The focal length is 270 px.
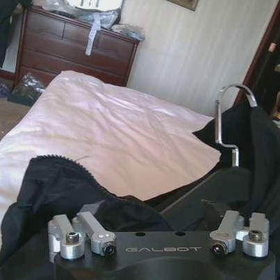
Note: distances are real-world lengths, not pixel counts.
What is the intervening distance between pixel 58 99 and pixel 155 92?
2.693m

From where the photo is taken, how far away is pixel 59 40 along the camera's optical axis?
2.802m

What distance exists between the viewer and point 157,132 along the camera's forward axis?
1032mm

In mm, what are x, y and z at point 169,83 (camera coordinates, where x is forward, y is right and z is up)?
(3618, 384, 739)

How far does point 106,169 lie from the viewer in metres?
0.627

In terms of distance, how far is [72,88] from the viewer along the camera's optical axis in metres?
1.225

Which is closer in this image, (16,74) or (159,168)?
(159,168)

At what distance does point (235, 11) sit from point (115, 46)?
5.337ft

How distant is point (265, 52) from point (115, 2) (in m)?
1.964

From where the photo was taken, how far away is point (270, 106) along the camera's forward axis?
3664 millimetres

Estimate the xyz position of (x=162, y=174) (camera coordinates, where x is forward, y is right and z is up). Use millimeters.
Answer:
(688, 56, -88)

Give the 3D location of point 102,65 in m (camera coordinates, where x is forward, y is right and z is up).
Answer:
(2.941, -0.401, 0.794)

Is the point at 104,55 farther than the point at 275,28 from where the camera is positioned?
No

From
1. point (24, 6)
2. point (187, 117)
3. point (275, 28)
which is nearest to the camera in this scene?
point (187, 117)

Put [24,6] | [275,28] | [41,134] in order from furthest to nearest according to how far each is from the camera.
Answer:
[275,28]
[24,6]
[41,134]

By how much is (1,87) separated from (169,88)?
1.995 metres

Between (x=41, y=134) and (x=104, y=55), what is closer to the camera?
(x=41, y=134)

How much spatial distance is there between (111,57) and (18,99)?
1.040m

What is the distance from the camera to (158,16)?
3289mm

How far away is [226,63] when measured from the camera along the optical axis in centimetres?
361.5

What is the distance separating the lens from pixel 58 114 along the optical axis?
87.1 cm

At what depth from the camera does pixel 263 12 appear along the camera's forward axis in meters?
3.430

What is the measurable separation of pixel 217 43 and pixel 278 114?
1425 millimetres
